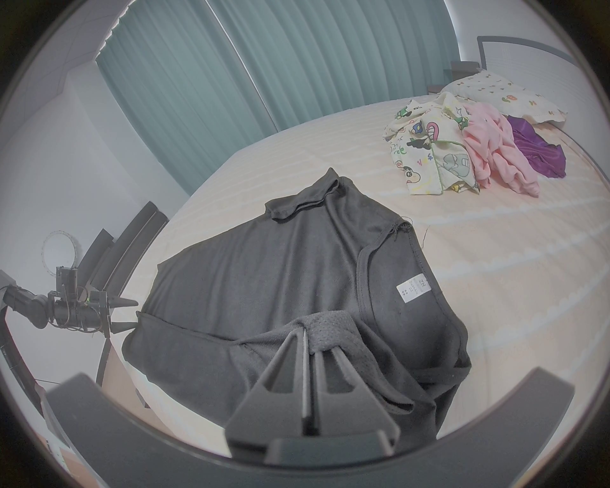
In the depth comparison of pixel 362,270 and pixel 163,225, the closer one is pixel 362,270.
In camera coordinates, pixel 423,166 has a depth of 21.6 cm.
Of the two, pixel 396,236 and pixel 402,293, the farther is pixel 396,236.
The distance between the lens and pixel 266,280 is 22.2 cm.
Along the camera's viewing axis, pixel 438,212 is 18.6 cm out.
